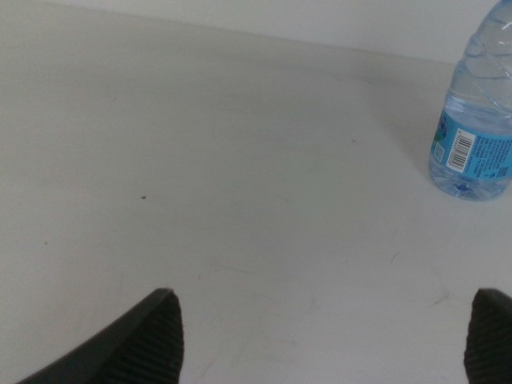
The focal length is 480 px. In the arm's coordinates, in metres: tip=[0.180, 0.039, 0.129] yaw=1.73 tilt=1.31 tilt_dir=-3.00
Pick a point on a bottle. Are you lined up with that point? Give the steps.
Bottle: at (496, 92)
Spot straight below the gripper: below the picture
Error right in the picture ≈ 0.124 m
Error up in the picture ≈ 0.225 m
Picture right, in the arm's axes = (cos(yaw), sin(yaw)) = (cos(1.73), sin(1.73)) = (-0.159, 0.987)
Picture up, in the arm's axes = (-sin(yaw), cos(yaw)) = (-0.987, -0.159)
Move = error right * picture right + error up * picture up = 0.124 * (-0.159, 0.987) + 0.225 * (-0.987, -0.159) = (-0.242, 0.087) m
New position = tip + move = (0.180, 0.039) + (-0.242, 0.087) = (-0.062, 0.126) m
Distance to move = sqrt((-0.242)^2 + 0.087^2) = 0.257 m
Lined up (within 0.02 m)? 0.257 >= 0.02, so no
